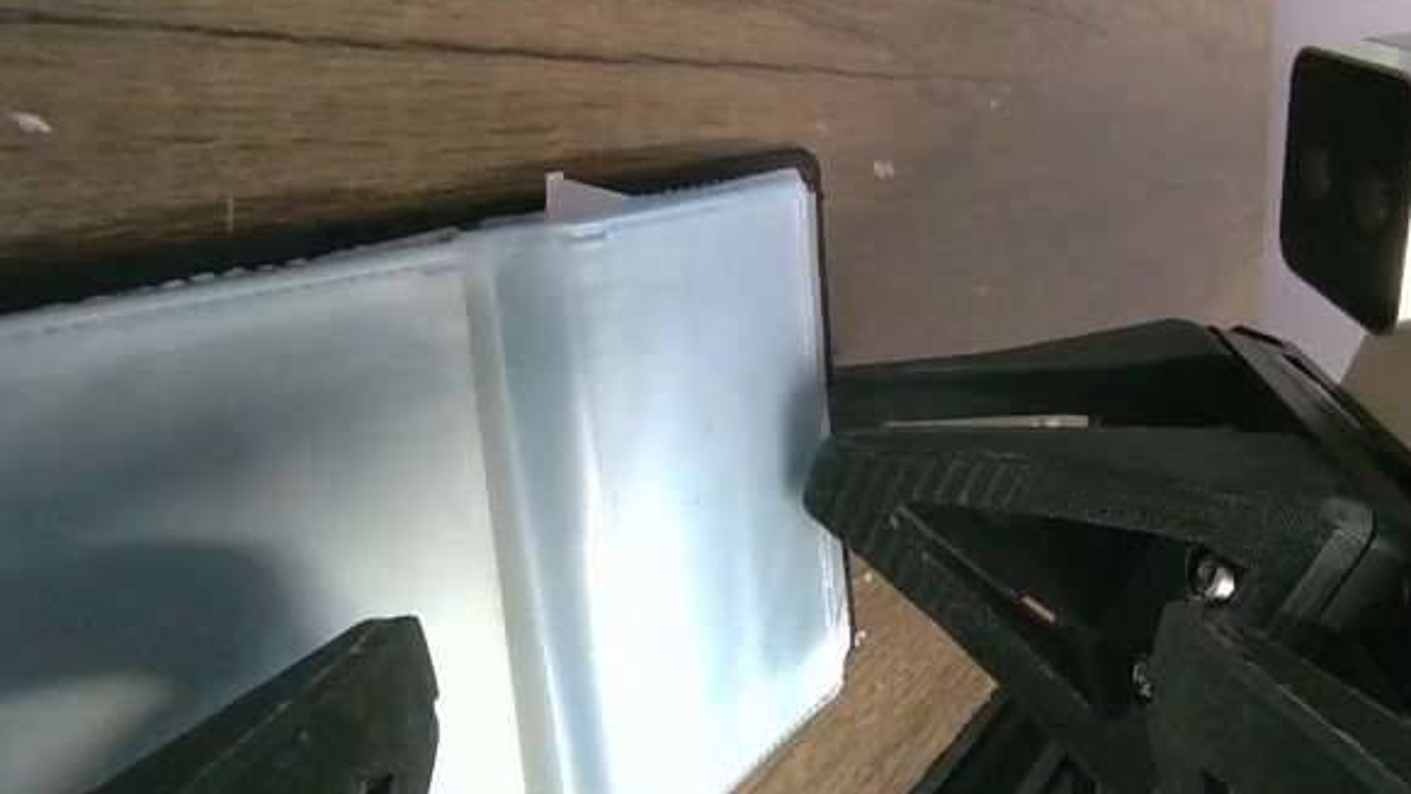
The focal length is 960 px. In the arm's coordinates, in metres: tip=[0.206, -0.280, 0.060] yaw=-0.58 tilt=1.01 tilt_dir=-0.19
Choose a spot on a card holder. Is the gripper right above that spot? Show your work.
Card holder: pixel (530, 435)
Spot straight below the gripper: (502, 579)
Gap right in the image ~ 0.004 m
Gap up in the image ~ 0.018 m
Image right, in the arm's axes = (cos(yaw), sin(yaw)) = (cos(-0.58), sin(-0.58)) = (0.836, -0.548)
Image up, in the arm's axes = (-sin(yaw), cos(yaw)) = (0.548, 0.836)
Move = gap right * image right + gap up * image up = 0.004 * (0.836, -0.548) + 0.018 * (0.548, 0.836) = (0.013, 0.013) m
Target = tip + move = (0.206, -0.280) + (0.013, 0.013) = (0.219, -0.267) m
Distance to move = sqrt(0.013**2 + 0.013**2) = 0.018 m
Lined up (within 0.02 m)? 0.018 < 0.02, so yes
